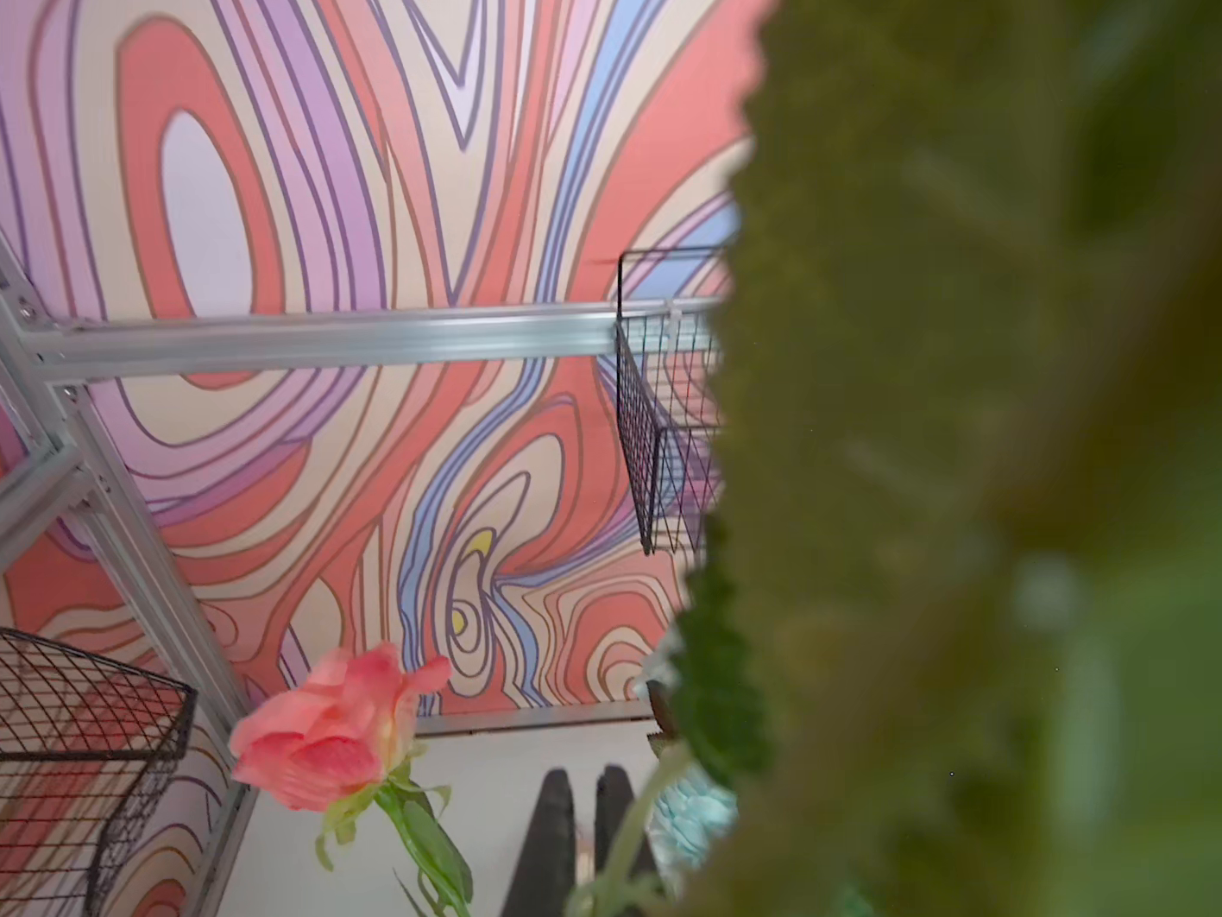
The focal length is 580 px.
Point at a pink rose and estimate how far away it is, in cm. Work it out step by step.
Position in the image: (324, 736)
Edges: (310, 676), (384, 777)
Apparent span = √((384 - 310)² + (777 - 676)²) = 125 px
Actual span ≈ 4.6 cm
Distance from the camera = focal length × actual span / apparent span = 580 × 4.6 / 125 = 21.3 cm
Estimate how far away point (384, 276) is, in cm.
44.2
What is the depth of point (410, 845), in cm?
23.3
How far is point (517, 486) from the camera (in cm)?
55.6
